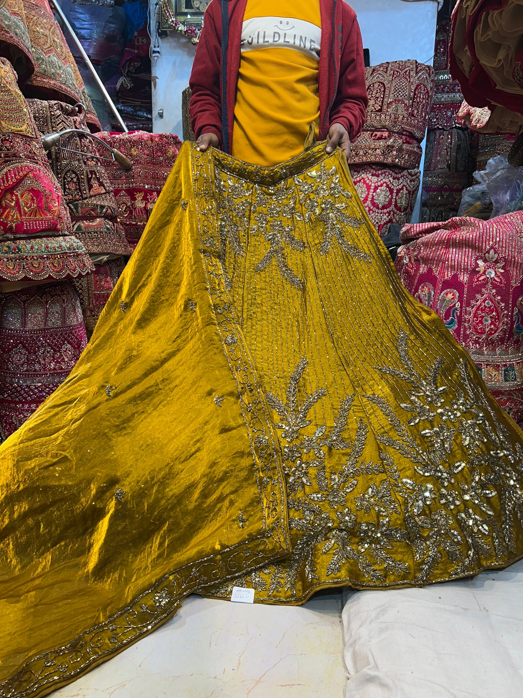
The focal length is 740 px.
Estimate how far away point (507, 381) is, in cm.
234.3
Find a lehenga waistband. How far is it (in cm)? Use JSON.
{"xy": [271, 172], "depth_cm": 210.7}
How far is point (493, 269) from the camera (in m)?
2.35
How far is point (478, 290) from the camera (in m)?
2.36
